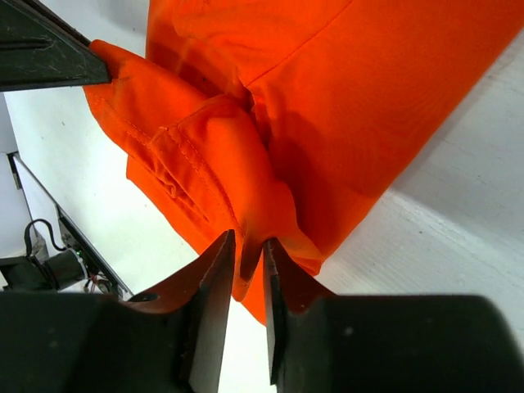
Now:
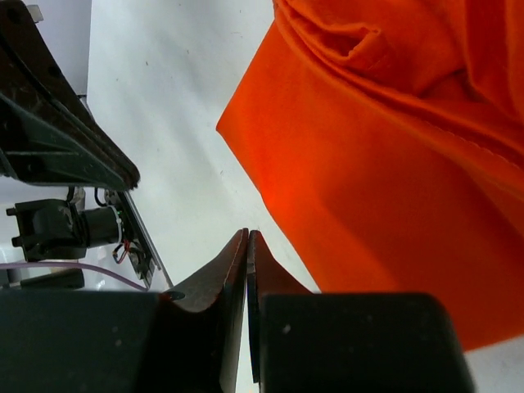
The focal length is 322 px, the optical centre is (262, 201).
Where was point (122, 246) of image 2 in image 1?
[90, 281]
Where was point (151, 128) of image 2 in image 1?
[83, 176]
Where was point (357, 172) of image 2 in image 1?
hidden
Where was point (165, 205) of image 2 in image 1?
[114, 239]
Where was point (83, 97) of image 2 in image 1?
[16, 153]
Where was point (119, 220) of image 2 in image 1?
[80, 259]
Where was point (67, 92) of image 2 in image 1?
moved
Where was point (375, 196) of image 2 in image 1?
hidden
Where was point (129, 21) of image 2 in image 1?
hidden
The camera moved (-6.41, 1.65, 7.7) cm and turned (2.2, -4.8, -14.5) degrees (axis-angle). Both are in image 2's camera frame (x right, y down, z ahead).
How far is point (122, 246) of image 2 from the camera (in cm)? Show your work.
Same point in image 1: (90, 281)
Lens distortion: small
With the camera's turn undone = (90, 281) rotated by (-2.2, 4.8, 14.5) degrees = (107, 250)
Disparity in x = 107 − 122 = -15 px
Pixels from centre = 107 − 262 = -155 px
Depth = (focal length × move right − pixels from centre × move ahead) / disparity = (322 × (-6.41) − (-155) × 7.7) / (-15) = (-2064.02 − (-1193.5)) / (-15) = -870.52 / (-15) = 58.0 cm
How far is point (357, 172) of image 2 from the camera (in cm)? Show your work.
Same point in image 1: hidden, so can't triangulate
Depth by eye ≈ 16.2 cm
